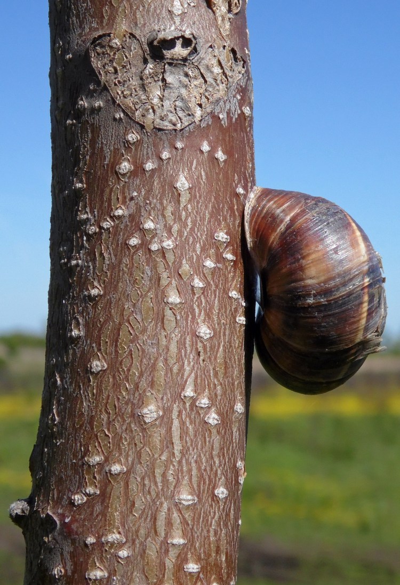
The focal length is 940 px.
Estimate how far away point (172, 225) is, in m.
0.163
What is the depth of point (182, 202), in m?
0.164
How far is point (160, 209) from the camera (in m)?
0.163
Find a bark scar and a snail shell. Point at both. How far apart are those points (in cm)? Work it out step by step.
Bark scar: at (165, 77), depth ~ 16.5 cm
Snail shell: at (313, 289), depth ~ 17.1 cm
Offset across the image ~ 4.6 cm
Depth offset = 17.1 - 16.5 = 0.6 cm
Straight-line distance = sqrt(offset across the image**2 + depth offset**2) = sqrt(4.6**2 + 0.6**2) = 4.6 cm
